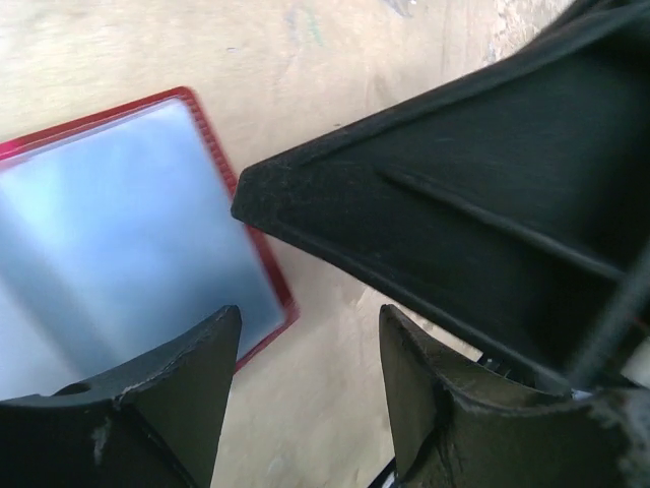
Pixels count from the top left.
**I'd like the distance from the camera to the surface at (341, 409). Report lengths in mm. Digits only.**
198

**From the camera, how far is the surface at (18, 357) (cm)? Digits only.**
11.4

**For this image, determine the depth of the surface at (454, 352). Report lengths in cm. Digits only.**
9.8

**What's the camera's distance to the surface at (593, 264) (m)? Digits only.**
0.069

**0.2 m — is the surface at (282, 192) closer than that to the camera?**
Yes

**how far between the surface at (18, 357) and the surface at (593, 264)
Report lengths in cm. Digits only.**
14.7

